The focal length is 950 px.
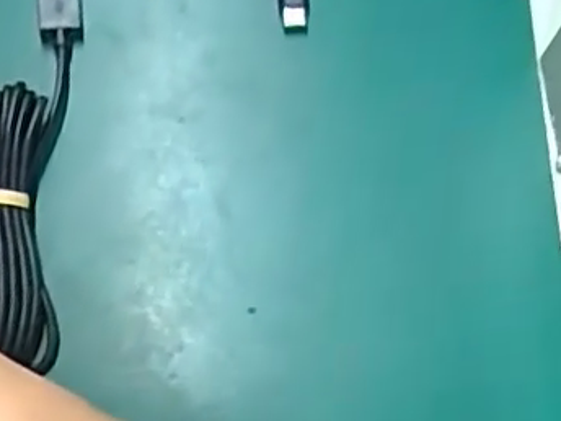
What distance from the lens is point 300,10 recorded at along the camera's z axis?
0.32m

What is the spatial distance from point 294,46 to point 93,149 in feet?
0.25

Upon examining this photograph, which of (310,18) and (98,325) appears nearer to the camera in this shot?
(98,325)

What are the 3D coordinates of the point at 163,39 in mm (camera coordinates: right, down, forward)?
(-40, -59, 320)

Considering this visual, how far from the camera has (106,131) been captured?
317 millimetres

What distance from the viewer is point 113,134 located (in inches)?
12.40

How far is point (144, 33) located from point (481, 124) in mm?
125

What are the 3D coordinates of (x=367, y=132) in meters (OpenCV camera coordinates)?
(0.030, -0.027, 0.331)

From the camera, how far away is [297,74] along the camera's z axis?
321 mm

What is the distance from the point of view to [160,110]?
1.034 ft

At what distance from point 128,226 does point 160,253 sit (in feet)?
0.05

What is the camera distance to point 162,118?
1.032 feet

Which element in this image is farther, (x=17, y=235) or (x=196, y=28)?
(x=196, y=28)

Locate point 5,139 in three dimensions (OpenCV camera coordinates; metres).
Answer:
(-0.088, -0.022, 0.295)

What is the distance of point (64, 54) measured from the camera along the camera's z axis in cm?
31.1

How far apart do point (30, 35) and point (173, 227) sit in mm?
112

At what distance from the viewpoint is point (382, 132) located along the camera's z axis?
33.4 centimetres

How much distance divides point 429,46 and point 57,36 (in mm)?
140

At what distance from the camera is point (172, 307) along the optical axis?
29.2cm

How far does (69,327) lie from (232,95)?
0.305 feet

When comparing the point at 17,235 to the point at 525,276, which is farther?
the point at 525,276
